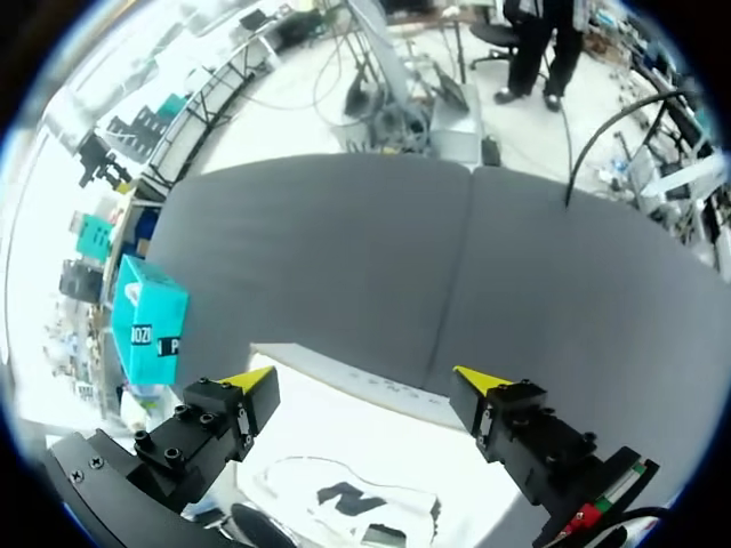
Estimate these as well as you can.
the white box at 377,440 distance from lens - 30.2 centimeters
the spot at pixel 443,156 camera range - 104.3 centimeters
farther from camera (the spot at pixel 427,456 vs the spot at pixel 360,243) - the spot at pixel 360,243
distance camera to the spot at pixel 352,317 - 35.9 centimeters
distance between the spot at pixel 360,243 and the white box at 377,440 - 30.8 centimeters
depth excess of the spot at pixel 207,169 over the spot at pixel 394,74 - 140.1 centimeters
